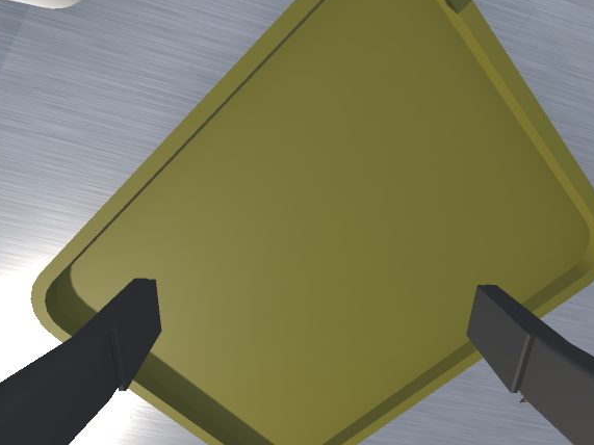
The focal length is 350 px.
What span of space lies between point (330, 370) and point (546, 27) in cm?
22.1

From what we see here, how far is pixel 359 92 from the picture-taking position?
17.0 centimetres

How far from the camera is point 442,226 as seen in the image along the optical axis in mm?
192

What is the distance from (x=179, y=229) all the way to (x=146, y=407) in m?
0.133

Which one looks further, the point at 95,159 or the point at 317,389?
the point at 317,389

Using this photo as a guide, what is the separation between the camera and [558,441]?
248mm

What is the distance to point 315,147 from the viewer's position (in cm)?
17.8

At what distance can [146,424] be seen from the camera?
9.34 inches

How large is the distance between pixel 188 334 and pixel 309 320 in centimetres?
7.4

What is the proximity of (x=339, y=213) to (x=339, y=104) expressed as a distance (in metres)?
0.056

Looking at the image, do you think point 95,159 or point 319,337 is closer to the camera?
point 95,159

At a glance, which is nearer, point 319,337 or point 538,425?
point 319,337

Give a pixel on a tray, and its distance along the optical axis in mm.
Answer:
(336, 225), 191 mm

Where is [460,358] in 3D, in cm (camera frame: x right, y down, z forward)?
(10.2, 8.4, 21.1)

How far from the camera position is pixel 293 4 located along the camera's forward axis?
15.0cm

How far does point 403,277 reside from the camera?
20.1cm

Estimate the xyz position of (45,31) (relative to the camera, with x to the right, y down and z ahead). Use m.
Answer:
(-0.116, -0.088, 0.164)

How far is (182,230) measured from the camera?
0.191 m
